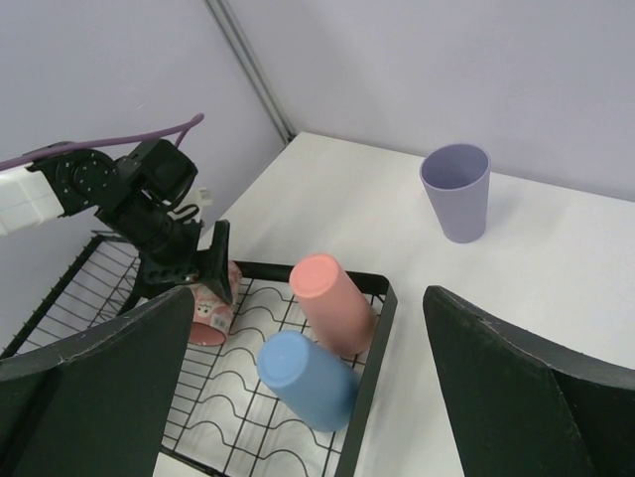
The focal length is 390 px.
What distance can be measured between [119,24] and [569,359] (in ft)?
2.560

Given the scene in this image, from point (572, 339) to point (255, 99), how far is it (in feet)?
2.451

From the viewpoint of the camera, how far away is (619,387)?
60 millimetres

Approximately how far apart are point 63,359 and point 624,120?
22.81 inches

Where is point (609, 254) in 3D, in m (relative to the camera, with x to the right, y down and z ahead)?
(0.367, 0.016, 0.483)

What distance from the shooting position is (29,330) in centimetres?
64.0

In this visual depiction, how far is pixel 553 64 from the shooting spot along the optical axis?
45.3 centimetres

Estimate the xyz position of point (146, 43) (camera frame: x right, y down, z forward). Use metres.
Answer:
(-0.302, -0.350, 0.679)

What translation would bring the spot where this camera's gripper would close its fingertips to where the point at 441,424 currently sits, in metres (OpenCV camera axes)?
(0.144, 0.187, 0.288)

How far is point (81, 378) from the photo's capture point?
0.078 meters

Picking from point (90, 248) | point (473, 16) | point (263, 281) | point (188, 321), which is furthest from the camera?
point (90, 248)

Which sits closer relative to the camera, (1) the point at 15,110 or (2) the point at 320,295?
(2) the point at 320,295

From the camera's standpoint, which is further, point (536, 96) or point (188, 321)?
point (536, 96)

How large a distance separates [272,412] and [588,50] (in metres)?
0.561

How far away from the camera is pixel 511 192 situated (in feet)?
1.956

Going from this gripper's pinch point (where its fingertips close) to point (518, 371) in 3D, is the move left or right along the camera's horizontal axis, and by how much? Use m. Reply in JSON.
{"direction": "right", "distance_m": 0.047}

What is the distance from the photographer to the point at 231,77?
0.813 metres

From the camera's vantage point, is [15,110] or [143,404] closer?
[143,404]

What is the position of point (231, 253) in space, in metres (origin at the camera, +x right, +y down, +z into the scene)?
(-0.164, 0.023, 0.745)

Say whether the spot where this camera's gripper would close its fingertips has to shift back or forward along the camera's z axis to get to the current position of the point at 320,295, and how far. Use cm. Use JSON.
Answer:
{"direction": "forward", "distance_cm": 27.3}

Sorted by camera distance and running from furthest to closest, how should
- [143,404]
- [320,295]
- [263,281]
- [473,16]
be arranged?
[263,281] > [473,16] > [320,295] > [143,404]

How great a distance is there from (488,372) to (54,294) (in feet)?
2.505

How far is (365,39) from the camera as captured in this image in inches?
23.53

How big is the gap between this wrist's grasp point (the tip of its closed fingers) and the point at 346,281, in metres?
0.301

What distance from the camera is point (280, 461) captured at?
0.457m

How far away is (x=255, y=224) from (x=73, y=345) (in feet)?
2.264

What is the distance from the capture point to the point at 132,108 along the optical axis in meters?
0.697
